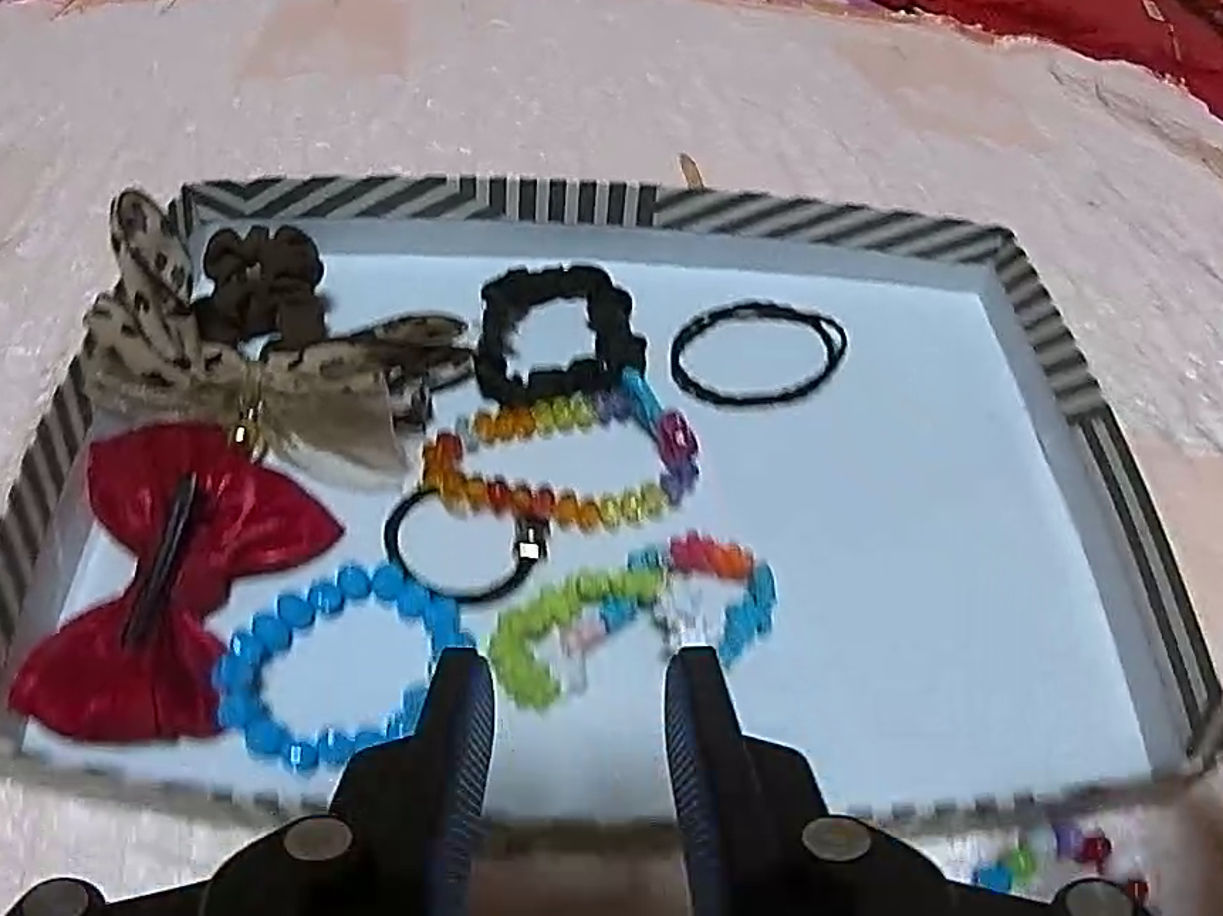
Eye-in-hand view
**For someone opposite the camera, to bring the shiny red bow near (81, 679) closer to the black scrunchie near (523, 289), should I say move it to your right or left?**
left

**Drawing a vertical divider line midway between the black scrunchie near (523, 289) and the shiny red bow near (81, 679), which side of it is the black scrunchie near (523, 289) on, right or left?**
right

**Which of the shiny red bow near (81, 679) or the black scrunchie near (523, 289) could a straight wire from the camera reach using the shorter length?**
the shiny red bow

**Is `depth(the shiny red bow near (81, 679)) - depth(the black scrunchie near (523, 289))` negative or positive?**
negative

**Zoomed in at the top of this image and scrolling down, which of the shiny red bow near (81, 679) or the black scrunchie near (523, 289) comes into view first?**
the black scrunchie

